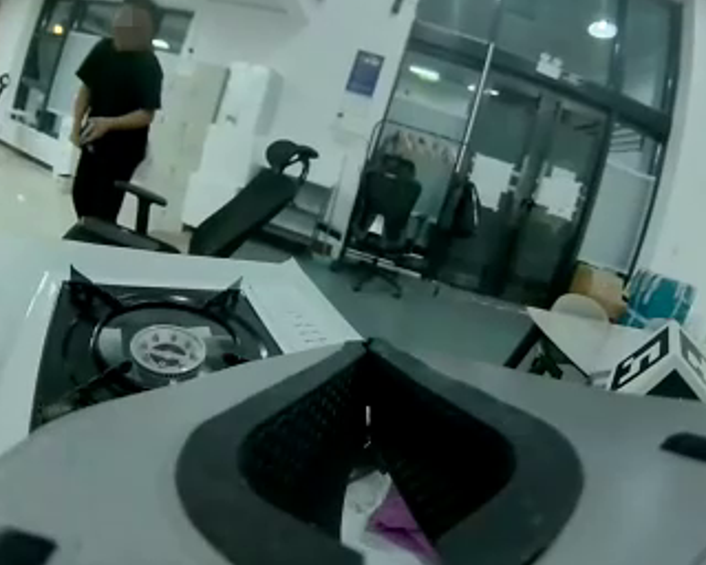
> What's the z-distance of the point at column 431, row 186 from the camera in metres?
It's roughly 3.32 m from the lens.
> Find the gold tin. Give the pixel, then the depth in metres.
I can't spot any gold tin.
